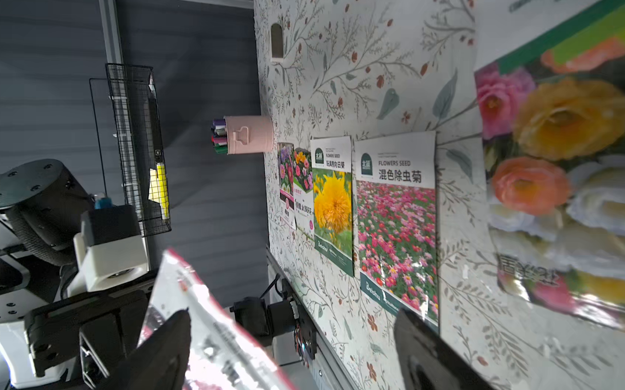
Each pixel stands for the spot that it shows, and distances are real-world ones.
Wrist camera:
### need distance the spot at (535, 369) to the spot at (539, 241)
7.2 cm

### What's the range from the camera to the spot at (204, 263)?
78.4 cm

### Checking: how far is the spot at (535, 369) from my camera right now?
15.6 cm

